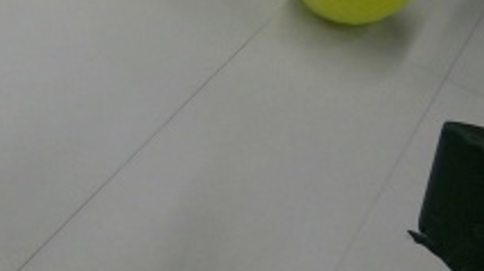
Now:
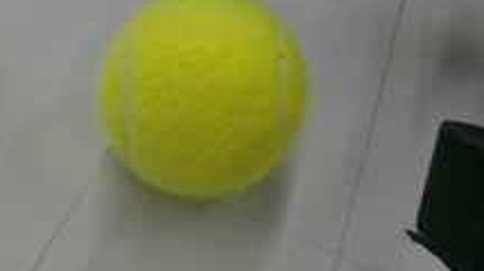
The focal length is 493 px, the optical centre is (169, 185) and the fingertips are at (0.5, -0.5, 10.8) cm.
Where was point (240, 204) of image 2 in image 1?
[377, 37]
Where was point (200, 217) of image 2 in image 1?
[345, 43]
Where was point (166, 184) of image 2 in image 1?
[330, 15]
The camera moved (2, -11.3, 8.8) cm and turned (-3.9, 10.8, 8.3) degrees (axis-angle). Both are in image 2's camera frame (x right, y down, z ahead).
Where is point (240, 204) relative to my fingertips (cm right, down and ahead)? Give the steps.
Match in image 1: (377, 37)
Lens distortion: small
With the camera's turn undone = (377, 37) rotated by (3.9, -10.8, -8.3) degrees = (254, -12)
Shift in y = -12 - 204 = -216 px
Pixels from centre = -12 - 185 = -197 px
Depth = (focal length * move down - pixels from centre * move ahead) / shift = (493 * (-11.3) - (-197) * 8.8) / (-216) = (-5570.9 - (-1733.6)) / (-216) = -3837.3 / (-216) = 17.8 cm
Right of the camera = (x - centre x) * depth / focal length = (240 - 169) * 17.8 / 493 = 2.6 cm
Down from the camera = (y - centre y) * depth / focal length = (204 - 185) * 17.8 / 493 = 0.7 cm
Offset = (right, down, depth) - fingertips = (2.6, 0.7, 17.8) - (0.5, -0.5, 10.8) = (2.1, 1.2, 7.0) cm
Between the fingers? no
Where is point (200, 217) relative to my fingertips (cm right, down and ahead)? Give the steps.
Match in image 1: (345, 43)
Lens distortion: small
With the camera's turn undone = (345, 43) rotated by (3.9, -10.8, -8.3) degrees = (225, -4)
Shift in y = -4 - 217 = -221 px
Pixels from centre = -4 - 185 = -189 px
Depth = (focal length * move down - pixels from centre * move ahead) / shift = (493 * (-11.3) - (-189) * 8.8) / (-221) = (-5570.9 - (-1663.2)) / (-221) = -3907.7 / (-221) = 17.7 cm
Right of the camera = (x - centre x) * depth / focal length = (200 - 169) * 17.7 / 493 = 1.1 cm
Down from the camera = (y - centre y) * depth / focal length = (217 - 185) * 17.7 / 493 = 1.1 cm
Offset = (right, down, depth) - fingertips = (1.1, 1.1, 17.7) - (0.5, -0.5, 10.8) = (0.6, 1.6, 6.9) cm
Between the fingers? no
